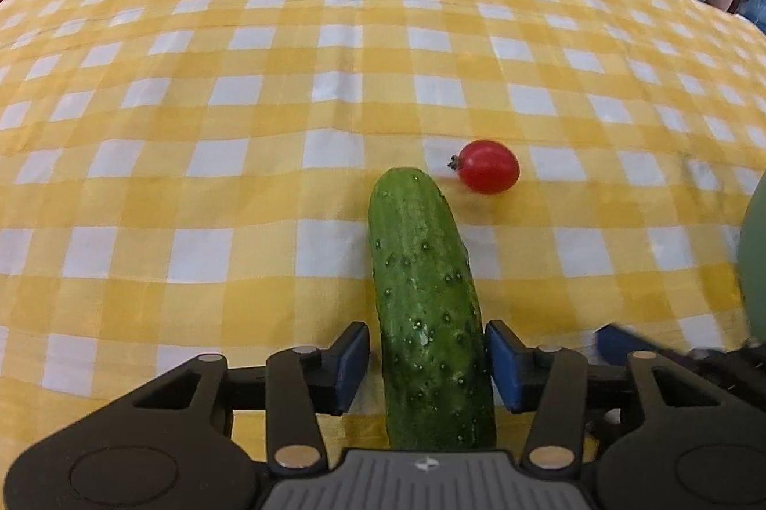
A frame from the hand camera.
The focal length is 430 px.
Pulled directly away from the camera, would the cucumber lead the way ahead of the small red fruit at pixel x=487, y=166?
=> no
If the camera were focused on the small red fruit at pixel x=487, y=166, would switching to the cucumber mean focusing nearer?
=> yes
